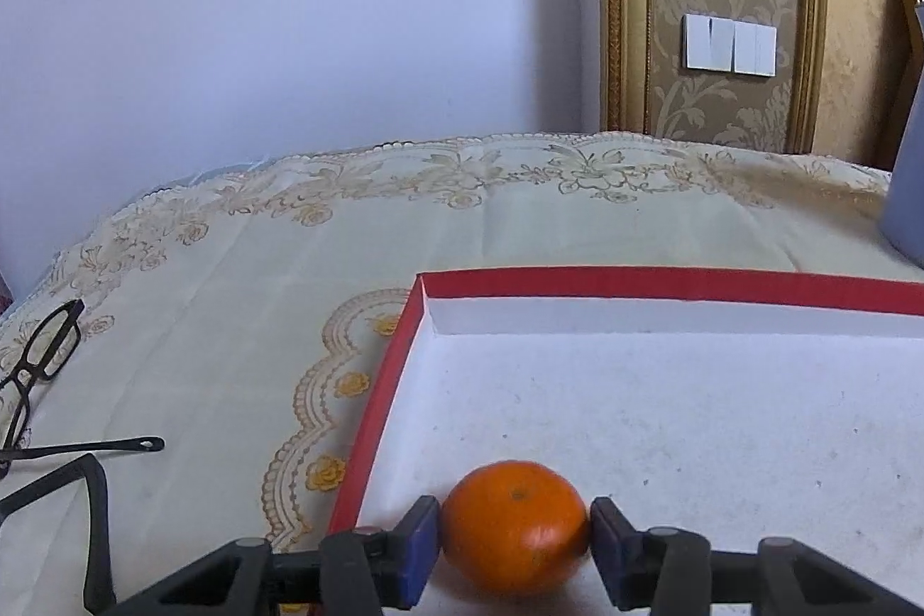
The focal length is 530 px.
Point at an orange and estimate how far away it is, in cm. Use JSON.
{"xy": [514, 531], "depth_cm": 13.3}
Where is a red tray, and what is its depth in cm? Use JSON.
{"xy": [674, 286], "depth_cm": 24.0}
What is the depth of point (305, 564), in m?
0.094
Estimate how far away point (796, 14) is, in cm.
62.1
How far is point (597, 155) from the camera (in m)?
0.465
